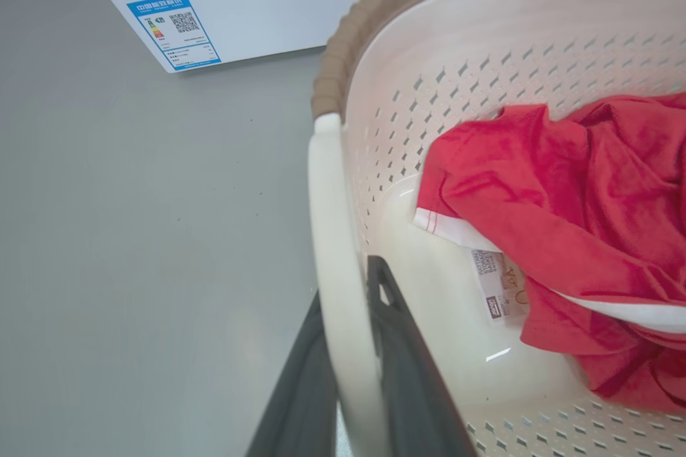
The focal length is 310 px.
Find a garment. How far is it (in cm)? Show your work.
Pixel: (614, 194)
Opposite edges: (592, 103), (592, 390)
Span in the image = 390 - 103 = 287 px
Real span: about 18.8 cm
Distance from the camera = focal length * real span / span in the image = 310 * 18.8 / 287 = 20.3 cm
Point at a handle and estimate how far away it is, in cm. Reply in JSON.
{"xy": [343, 48], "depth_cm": 10.1}
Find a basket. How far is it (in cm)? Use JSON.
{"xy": [430, 61], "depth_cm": 14.6}
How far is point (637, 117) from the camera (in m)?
0.186
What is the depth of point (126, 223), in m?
0.232
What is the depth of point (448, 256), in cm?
23.3
